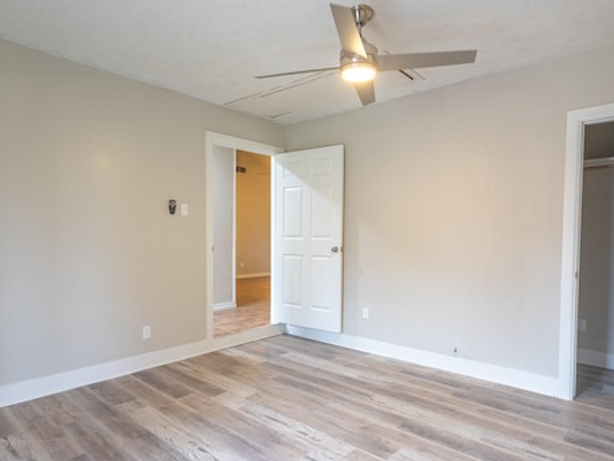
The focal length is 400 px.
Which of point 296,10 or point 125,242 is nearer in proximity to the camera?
point 296,10

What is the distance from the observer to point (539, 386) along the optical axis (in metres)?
3.03

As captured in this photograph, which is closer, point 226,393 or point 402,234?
point 226,393

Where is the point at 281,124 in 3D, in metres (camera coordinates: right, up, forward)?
(-0.30, 1.27, 4.92)

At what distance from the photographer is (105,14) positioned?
99.2 inches

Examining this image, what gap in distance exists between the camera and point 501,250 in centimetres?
326

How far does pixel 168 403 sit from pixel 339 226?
2.37m

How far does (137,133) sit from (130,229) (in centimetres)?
83

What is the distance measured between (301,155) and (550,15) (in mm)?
2687

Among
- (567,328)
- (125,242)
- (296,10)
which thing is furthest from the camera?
(125,242)

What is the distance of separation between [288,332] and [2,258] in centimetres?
300

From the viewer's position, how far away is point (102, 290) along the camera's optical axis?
10.9ft

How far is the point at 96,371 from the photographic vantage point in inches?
128

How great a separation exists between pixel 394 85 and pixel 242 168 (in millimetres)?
6559

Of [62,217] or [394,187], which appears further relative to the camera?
[394,187]

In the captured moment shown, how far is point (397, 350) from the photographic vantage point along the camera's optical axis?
389 centimetres

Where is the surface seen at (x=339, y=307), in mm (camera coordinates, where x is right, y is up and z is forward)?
(349, -829, 4269)

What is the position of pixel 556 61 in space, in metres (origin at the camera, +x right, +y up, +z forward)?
(1.86, 1.25, 3.03)

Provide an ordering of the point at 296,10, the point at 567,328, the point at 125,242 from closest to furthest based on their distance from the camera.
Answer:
the point at 296,10
the point at 567,328
the point at 125,242

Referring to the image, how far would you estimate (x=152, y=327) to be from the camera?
365 centimetres

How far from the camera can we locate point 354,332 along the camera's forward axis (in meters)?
4.24

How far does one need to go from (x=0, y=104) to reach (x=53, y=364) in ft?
6.26

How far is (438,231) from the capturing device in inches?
143
